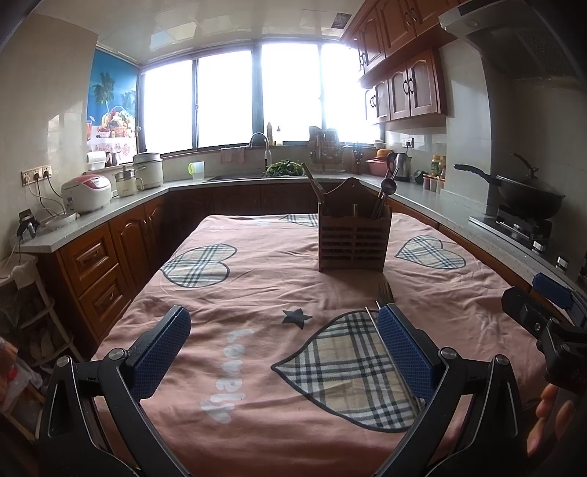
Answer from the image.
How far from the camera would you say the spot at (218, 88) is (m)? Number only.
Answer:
1.92
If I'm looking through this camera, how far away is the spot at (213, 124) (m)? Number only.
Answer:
2.07
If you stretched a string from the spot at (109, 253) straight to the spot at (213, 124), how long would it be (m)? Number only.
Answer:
1.74
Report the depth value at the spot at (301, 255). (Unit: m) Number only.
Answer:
0.53
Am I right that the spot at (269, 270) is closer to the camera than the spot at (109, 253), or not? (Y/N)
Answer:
Y
